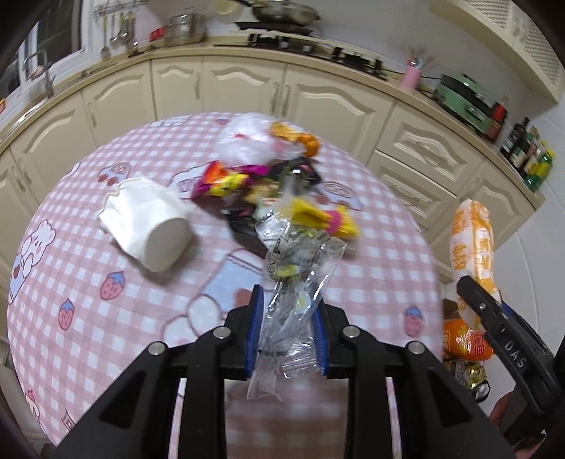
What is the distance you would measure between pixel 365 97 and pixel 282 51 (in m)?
0.353

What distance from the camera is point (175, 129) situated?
0.297 m

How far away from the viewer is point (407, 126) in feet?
1.958

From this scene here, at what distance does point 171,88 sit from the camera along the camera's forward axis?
0.820 metres

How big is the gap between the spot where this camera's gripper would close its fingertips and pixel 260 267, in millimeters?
54

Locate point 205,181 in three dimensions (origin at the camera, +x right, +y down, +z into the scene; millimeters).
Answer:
(-71, -49, 182)

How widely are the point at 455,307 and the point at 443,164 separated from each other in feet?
2.298

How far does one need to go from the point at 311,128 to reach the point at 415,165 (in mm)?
424

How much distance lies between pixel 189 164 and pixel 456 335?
42.46 inches

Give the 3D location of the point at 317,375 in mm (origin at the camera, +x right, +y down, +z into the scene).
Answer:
(24, 101, 134)

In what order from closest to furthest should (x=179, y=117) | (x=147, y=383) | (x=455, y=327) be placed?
(x=147, y=383), (x=179, y=117), (x=455, y=327)

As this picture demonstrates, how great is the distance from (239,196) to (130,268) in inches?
4.86

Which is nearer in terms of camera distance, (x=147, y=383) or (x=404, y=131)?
(x=147, y=383)

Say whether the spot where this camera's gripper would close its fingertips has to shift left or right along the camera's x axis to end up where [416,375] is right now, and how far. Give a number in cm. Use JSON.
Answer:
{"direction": "right", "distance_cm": 4.1}

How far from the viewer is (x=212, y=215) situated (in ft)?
0.673

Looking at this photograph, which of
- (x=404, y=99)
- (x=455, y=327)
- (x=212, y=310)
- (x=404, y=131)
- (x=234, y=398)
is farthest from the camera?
(x=455, y=327)

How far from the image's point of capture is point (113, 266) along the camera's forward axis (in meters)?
0.154

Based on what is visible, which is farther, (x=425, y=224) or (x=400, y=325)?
(x=425, y=224)

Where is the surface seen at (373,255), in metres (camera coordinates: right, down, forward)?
(0.089, 0.019, 0.205)

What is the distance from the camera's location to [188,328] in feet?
0.461

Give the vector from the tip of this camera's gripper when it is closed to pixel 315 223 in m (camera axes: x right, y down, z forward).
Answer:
(0.024, -0.045, 0.039)

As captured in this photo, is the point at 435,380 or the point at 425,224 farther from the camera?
the point at 425,224

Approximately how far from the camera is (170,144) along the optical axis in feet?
0.882

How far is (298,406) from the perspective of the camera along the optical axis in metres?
0.118

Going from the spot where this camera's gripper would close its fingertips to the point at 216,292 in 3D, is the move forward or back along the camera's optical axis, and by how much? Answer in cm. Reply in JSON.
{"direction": "forward", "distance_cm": 3.1}

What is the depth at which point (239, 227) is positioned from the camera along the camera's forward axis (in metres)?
0.182

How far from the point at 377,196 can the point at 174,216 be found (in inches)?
9.24
